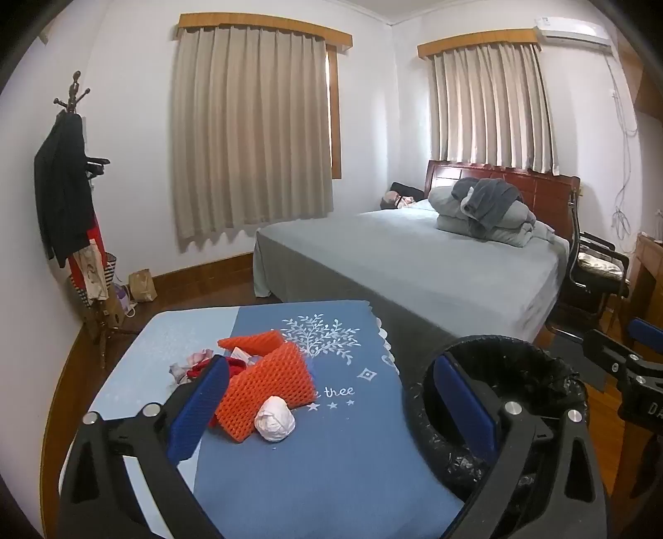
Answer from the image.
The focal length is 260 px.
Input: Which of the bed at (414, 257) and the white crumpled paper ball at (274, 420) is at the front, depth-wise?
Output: white crumpled paper ball
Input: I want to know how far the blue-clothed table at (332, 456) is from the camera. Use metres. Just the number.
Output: 0.27
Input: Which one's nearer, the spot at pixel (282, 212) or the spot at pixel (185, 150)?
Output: spot at pixel (185, 150)
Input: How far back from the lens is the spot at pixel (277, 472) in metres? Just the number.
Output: 0.24
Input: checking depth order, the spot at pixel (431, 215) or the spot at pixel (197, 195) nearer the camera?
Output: spot at pixel (197, 195)
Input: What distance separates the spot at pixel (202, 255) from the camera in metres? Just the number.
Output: 2.06
